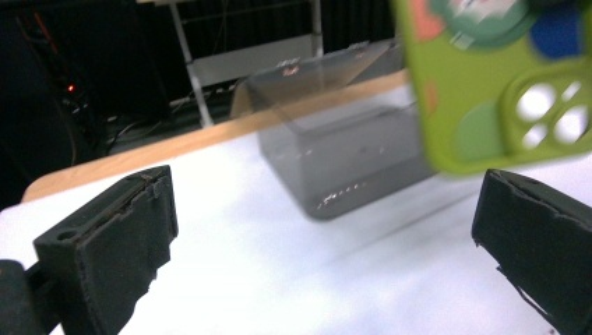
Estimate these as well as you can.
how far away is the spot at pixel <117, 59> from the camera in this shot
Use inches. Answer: ~59.1 inches
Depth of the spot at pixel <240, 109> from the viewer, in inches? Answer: ~18.1 inches
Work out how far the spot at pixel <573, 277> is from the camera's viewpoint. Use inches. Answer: ~2.5 inches
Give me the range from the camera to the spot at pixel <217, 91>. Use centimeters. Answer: ~197.1 centimeters
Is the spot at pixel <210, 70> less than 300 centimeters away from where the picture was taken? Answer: Yes
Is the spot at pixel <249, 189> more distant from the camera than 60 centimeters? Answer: No
